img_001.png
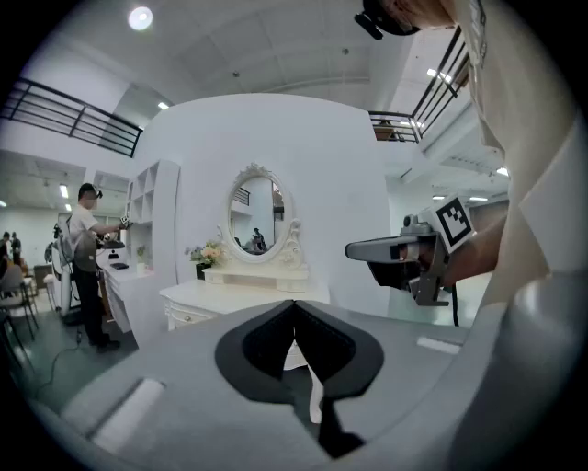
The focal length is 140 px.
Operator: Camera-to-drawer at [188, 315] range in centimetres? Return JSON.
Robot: {"value_cm": 57.0}
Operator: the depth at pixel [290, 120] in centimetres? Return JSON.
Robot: {"value_cm": 97.2}
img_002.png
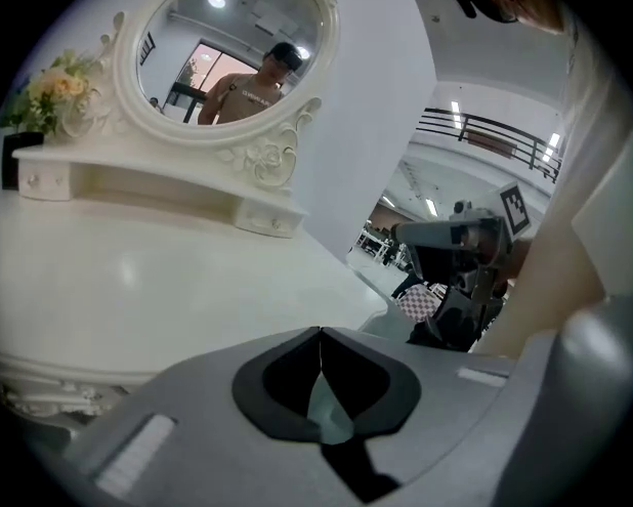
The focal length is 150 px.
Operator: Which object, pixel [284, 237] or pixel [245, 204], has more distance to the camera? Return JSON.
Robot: {"value": "pixel [284, 237]"}
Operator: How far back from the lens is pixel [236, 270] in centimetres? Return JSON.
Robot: {"value_cm": 23.2}
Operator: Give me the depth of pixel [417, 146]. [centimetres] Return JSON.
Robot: {"value_cm": 214.4}
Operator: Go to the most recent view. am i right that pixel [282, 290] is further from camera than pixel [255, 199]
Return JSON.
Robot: {"value": false}
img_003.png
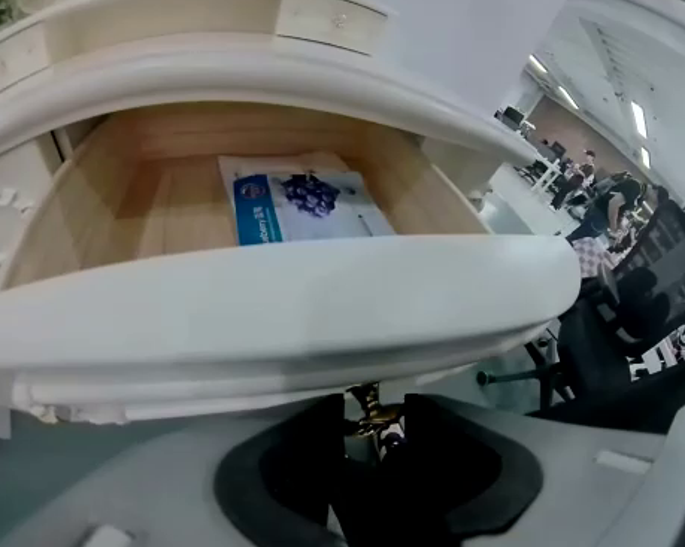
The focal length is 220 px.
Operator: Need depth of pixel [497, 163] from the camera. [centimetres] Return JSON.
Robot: {"value_cm": 24.5}
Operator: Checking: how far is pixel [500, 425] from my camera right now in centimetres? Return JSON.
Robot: {"value_cm": 5.0}
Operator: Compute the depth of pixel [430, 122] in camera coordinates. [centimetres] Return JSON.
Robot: {"value_cm": 15.1}
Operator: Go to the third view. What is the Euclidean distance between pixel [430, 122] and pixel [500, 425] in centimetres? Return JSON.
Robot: {"value_cm": 19.7}
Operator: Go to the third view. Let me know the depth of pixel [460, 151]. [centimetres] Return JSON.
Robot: {"value_cm": 22.4}
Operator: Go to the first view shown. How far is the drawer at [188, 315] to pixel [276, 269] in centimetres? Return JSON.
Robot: {"value_cm": 59.7}
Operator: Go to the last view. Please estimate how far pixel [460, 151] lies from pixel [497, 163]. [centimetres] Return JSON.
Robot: {"value_cm": 7.5}
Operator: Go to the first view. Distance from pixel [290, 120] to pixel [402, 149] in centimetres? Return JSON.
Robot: {"value_cm": 335.5}
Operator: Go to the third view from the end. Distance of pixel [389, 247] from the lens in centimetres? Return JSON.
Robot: {"value_cm": 15.9}
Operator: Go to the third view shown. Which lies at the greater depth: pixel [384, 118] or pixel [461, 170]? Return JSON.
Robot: {"value": "pixel [461, 170]"}
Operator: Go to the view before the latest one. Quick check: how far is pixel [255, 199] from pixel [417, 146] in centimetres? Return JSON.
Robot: {"value_cm": 323.1}
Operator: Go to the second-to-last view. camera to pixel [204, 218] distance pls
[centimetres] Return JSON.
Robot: {"value_cm": 31.3}
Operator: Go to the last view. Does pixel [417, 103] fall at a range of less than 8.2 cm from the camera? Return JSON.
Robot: {"value": false}
